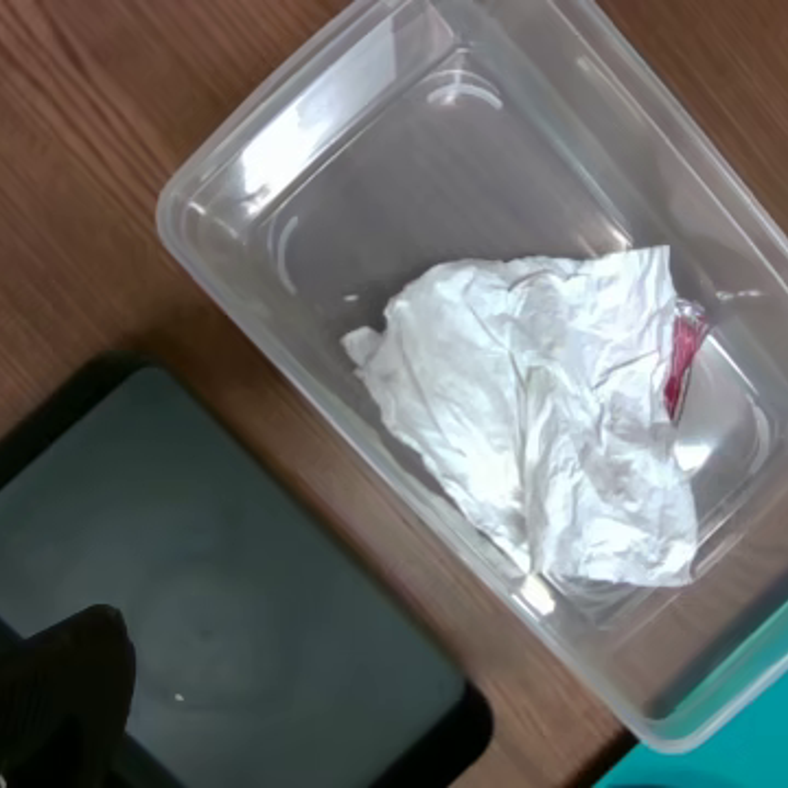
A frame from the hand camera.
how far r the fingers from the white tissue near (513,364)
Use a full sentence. The white tissue near (513,364) is located 24.9cm from the end effector's fingertips.
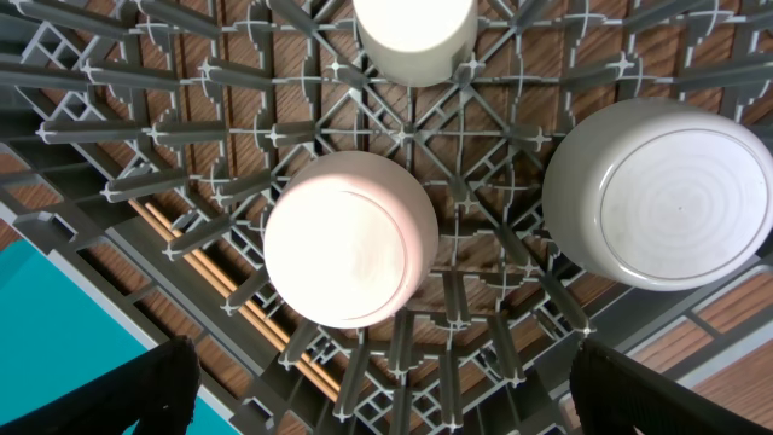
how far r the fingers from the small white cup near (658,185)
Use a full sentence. The small white cup near (658,185) is located 19.0cm from the end effector's fingertips.
